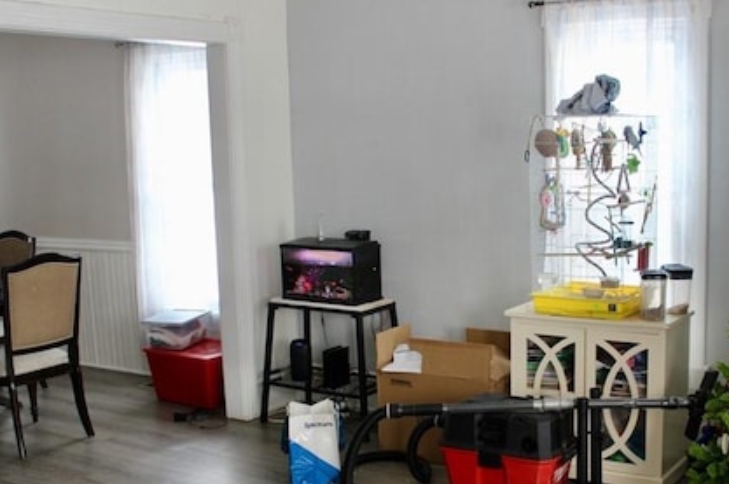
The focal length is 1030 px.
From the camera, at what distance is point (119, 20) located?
15.6 feet

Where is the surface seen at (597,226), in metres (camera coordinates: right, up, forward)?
(1.01, 0.07, 4.45)

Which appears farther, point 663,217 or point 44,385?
point 44,385

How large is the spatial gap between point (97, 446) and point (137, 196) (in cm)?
174

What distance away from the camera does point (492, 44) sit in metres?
4.94

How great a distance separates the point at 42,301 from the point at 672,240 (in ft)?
9.92

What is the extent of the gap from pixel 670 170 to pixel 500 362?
3.71 ft

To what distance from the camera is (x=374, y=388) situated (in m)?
5.41

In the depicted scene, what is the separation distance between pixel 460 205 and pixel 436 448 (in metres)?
1.23

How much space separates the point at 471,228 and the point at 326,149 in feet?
3.18

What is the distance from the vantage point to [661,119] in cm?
442

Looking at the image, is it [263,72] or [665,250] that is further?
[263,72]

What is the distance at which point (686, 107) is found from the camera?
436cm

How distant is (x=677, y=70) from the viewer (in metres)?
4.36

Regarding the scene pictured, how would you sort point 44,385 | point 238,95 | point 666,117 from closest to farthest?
point 666,117 < point 238,95 < point 44,385

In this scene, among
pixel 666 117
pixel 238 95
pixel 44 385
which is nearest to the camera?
pixel 666 117

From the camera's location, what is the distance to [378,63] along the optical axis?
17.5 ft

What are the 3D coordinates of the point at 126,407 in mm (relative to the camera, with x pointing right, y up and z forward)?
(-1339, -939, 5890)

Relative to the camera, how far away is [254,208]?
551 centimetres

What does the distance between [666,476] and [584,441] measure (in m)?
0.68

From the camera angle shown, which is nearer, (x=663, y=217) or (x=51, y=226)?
(x=663, y=217)

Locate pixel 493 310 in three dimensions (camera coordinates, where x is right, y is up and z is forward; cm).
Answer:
(64, -34, 508)

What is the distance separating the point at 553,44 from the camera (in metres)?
4.69
